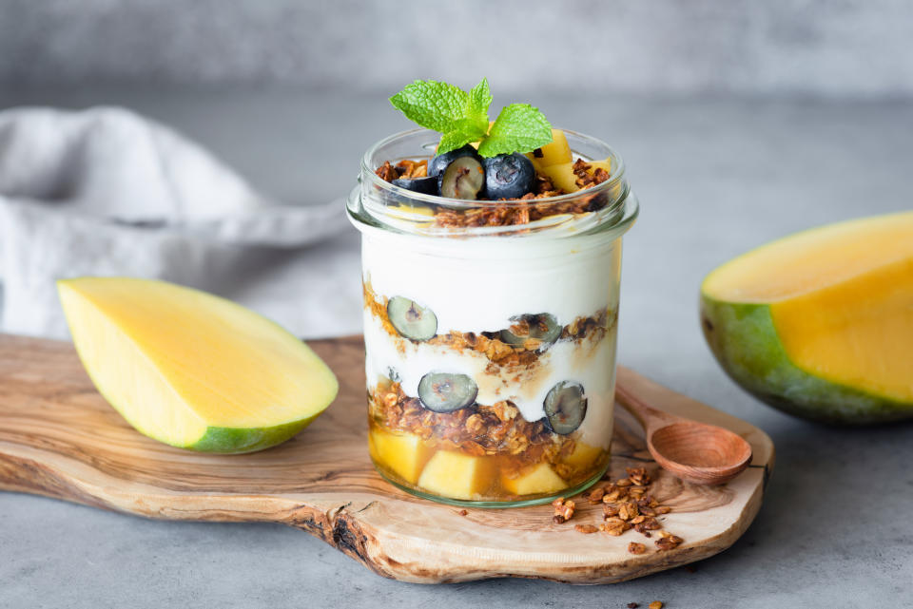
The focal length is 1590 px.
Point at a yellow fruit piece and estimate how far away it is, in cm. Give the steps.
Pixel: (194, 365)
Edge pixels: (65, 312), (318, 414)
Span in pixels = √((318 − 65)² + (414 − 312)²) = 273 px
True span ≈ 8.4 cm
Distance = focal length × true span ÷ span in pixels = 1590 × 8.4 ÷ 273 = 48.9 cm
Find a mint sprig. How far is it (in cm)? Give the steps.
Pixel: (472, 118)
Edge pixels: (392, 97), (550, 139)
Span in pixels = √((550 − 392)² + (139 − 97)²) = 163 px
True span ≈ 4.6 cm
Distance = focal length × true span ÷ span in pixels = 1590 × 4.6 ÷ 163 = 44.9 cm
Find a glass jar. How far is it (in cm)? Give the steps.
Pixel: (490, 332)
Edge pixels: (433, 132), (495, 505)
Span in pixels = √((495 − 433)² + (505 − 132)²) = 378 px
True span ≈ 10.6 cm
Distance = focal length × true span ÷ span in pixels = 1590 × 10.6 ÷ 378 = 44.6 cm
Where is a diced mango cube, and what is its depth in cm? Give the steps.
Pixel: (455, 475)
Edge pixels: (421, 474), (487, 476)
Span in pixels = √((487 − 421)² + (476 − 474)²) = 66 px
True span ≈ 1.9 cm
Distance = focal length × true span ÷ span in pixels = 1590 × 1.9 ÷ 66 = 45.8 cm
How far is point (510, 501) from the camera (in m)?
0.46
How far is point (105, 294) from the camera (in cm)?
50.6
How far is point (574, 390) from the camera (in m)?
0.45
